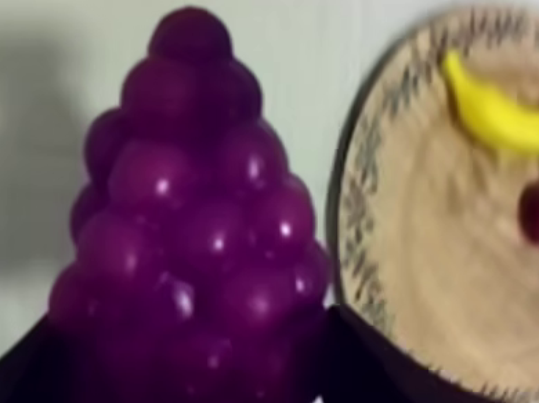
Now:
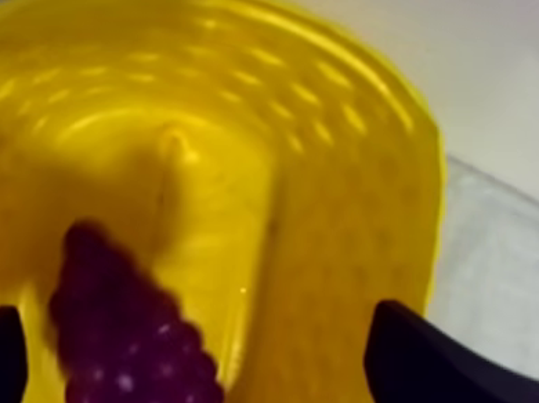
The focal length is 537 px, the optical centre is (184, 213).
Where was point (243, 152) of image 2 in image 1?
out of view
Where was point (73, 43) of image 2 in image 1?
out of view
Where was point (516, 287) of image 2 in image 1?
out of view
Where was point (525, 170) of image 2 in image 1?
out of view
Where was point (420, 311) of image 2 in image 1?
out of view
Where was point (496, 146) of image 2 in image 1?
out of view
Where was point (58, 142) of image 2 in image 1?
out of view
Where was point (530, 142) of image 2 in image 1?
out of view
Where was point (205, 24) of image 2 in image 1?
out of view
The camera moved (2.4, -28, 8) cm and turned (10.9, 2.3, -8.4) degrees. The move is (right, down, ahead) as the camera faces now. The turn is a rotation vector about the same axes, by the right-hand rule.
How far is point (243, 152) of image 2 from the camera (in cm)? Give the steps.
Match in image 1: out of view, so can't triangulate
Estimated depth: about 28.9 cm
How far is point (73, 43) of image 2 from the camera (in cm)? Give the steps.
Match in image 1: out of view, so can't triangulate
Estimated depth: about 20.6 cm
